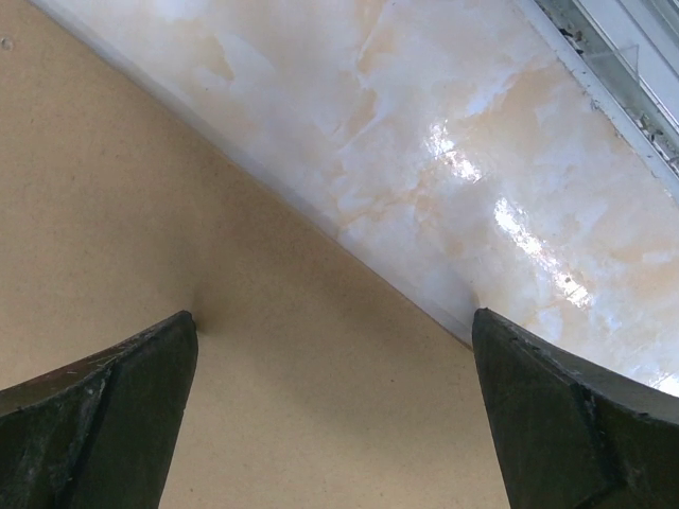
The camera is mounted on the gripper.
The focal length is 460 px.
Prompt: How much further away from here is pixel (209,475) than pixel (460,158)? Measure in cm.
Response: around 3.3cm

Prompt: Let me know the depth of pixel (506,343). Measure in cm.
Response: around 11.9cm

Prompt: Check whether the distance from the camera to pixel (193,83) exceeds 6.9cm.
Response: yes

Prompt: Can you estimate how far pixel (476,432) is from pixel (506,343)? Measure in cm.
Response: around 5.6cm

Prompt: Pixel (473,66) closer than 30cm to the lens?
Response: yes

